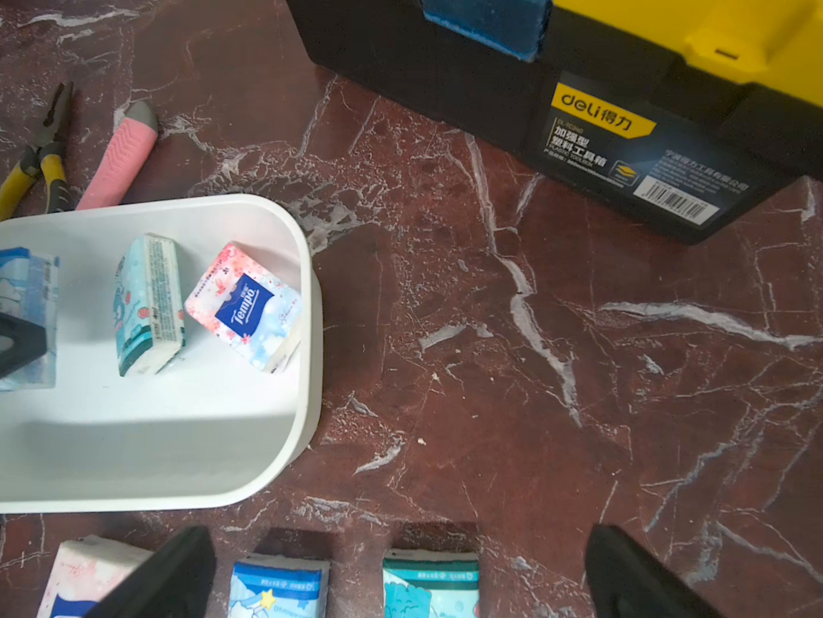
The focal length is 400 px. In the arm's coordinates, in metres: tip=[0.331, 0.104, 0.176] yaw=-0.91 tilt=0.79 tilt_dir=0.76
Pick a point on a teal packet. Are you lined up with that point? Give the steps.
Teal packet: at (432, 615)
Where the gripper would land if lowered vertically: (425, 492)
Error right in the picture ~ 0.004 m
Error up in the picture ~ -0.054 m
Picture right, in the arm's axes = (cos(yaw), sin(yaw)) = (cos(-0.91), sin(-0.91)) = (0.614, -0.790)
Picture up, in the arm's axes = (-sin(yaw), cos(yaw)) = (0.790, 0.614)
Move = error right * picture right + error up * picture up = 0.004 * (0.614, -0.790) + (-0.054) * (0.790, 0.614) = (-0.040, -0.036) m
Goal = tip + move = (0.331, 0.104) + (-0.040, -0.036) = (0.291, 0.068) m
Length of the move = sqrt((-0.040)**2 + (-0.036)**2) = 0.054 m
Lined up (within 0.02 m)? 0.054 >= 0.02, so no
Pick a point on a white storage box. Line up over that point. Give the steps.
White storage box: at (181, 438)
Where the gripper would land if lowered vertically: (425, 492)
Error right in the picture ~ -0.165 m
Error up in the picture ~ 0.031 m
Picture right, in the arm's axes = (cos(yaw), sin(yaw)) = (cos(-0.91), sin(-0.91)) = (0.614, -0.790)
Picture up, in the arm's axes = (-sin(yaw), cos(yaw)) = (0.790, 0.614)
Move = error right * picture right + error up * picture up = -0.165 * (0.614, -0.790) + 0.031 * (0.790, 0.614) = (-0.077, 0.149) m
Goal = tip + move = (0.331, 0.104) + (-0.077, 0.149) = (0.254, 0.253) m
Length of the move = sqrt((-0.077)**2 + 0.149**2) = 0.168 m
Lined up before the move (within 0.02 m)? 0.168 >= 0.02, so no
